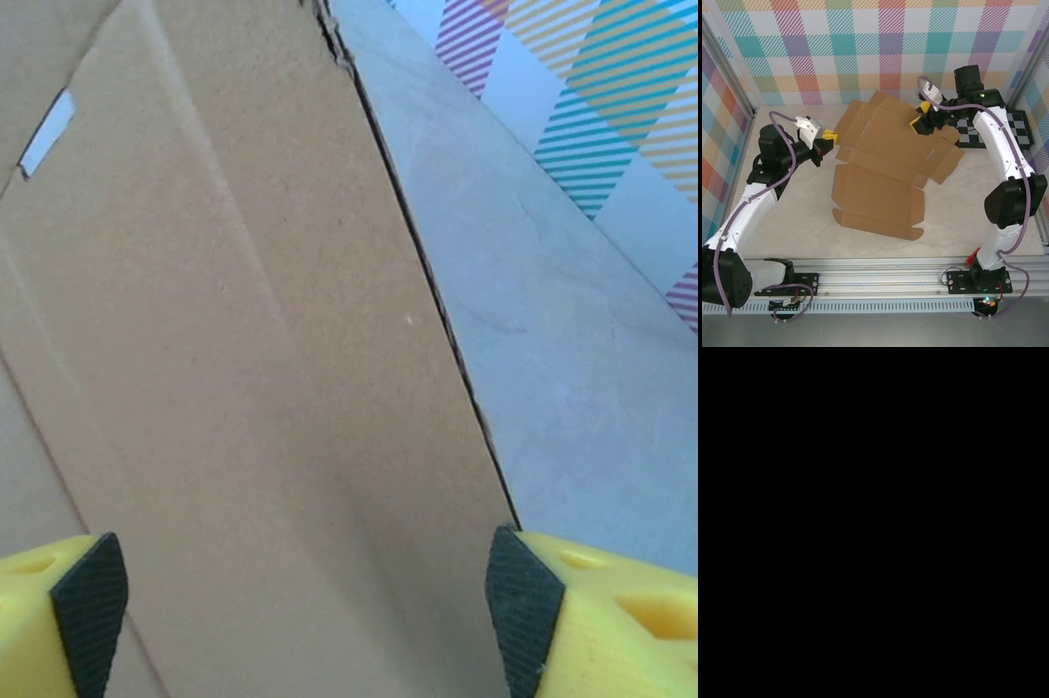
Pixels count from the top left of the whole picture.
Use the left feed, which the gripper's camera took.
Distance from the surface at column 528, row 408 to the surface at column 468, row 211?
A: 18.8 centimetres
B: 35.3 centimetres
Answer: A
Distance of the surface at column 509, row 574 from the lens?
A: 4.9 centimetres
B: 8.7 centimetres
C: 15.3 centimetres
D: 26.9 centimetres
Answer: B
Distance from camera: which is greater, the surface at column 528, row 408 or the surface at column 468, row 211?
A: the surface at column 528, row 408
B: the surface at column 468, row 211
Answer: B
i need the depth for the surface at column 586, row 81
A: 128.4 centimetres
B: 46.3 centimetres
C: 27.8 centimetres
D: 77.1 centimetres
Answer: B
